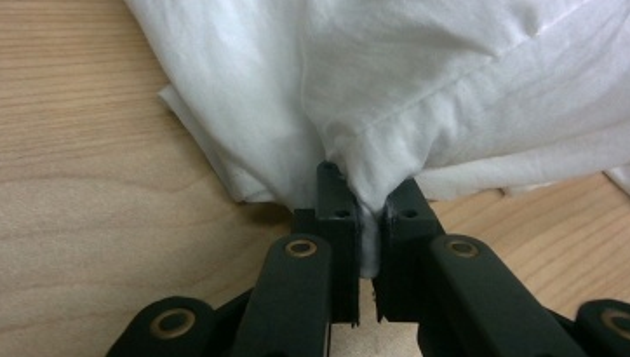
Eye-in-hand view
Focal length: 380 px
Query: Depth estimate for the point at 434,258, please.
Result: 6.9 cm
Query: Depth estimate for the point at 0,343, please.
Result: 7.7 cm
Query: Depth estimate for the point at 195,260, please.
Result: 9.7 cm
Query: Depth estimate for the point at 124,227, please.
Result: 9.5 cm
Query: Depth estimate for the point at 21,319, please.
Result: 8.0 cm
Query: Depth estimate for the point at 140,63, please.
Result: 11.4 cm
